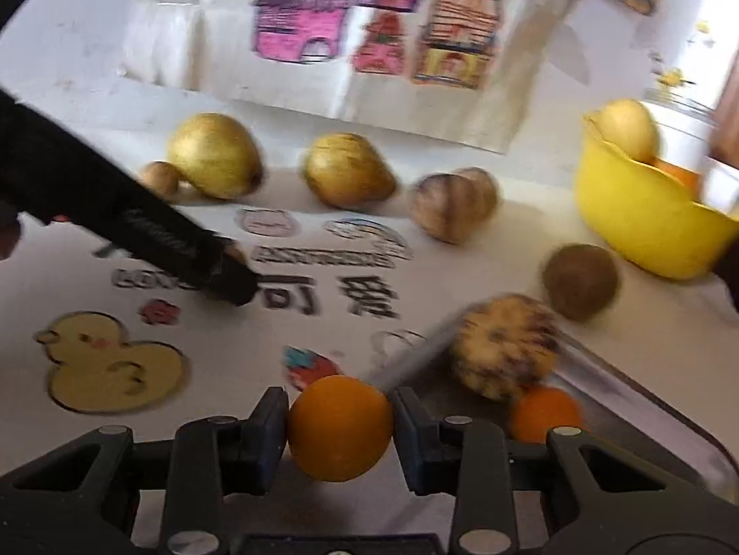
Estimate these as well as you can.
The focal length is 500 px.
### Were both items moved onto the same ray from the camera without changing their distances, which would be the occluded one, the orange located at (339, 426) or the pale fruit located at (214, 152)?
The pale fruit.

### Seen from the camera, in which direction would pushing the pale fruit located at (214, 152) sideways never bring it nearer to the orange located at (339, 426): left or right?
Left.

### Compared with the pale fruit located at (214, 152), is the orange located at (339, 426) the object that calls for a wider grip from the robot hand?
No.

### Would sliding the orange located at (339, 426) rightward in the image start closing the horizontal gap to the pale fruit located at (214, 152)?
No.

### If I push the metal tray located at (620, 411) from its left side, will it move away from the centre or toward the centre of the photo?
Away from the centre.

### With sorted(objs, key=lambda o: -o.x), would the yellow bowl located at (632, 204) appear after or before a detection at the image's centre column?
Before.

